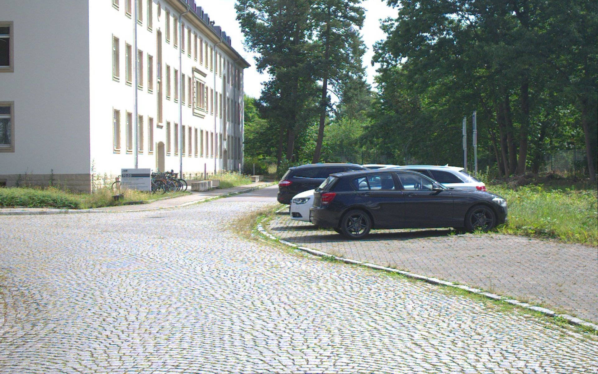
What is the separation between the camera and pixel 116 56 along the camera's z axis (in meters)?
50.4

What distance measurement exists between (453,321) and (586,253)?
841 cm

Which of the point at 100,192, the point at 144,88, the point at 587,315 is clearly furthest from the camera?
the point at 144,88

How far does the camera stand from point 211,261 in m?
16.9

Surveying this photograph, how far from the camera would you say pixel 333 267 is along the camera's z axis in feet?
53.1

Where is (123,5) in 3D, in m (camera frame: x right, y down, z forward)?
(-8.44, -8.60, 51.86)

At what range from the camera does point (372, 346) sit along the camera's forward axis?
29.3 ft

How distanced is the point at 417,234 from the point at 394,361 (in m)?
15.1

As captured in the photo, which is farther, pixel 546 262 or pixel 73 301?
pixel 546 262

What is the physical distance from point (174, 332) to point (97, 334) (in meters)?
0.72

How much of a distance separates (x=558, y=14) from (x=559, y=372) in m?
53.1

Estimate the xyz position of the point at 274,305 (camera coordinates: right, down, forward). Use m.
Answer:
(-0.24, 1.31, 11.52)

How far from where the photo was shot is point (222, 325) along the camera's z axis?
10251 millimetres

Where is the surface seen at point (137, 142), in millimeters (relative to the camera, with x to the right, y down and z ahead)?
(-8331, -2110, 55826)

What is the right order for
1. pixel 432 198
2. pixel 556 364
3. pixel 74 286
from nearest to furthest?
pixel 556 364
pixel 74 286
pixel 432 198

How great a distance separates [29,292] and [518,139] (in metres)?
64.1

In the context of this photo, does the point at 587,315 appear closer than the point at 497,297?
Yes

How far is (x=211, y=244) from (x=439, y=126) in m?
50.8

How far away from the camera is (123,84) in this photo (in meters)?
52.0

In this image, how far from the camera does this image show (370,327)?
33.4ft

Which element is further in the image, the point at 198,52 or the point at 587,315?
the point at 198,52

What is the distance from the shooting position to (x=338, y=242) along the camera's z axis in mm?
21732

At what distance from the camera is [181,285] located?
45.1 ft
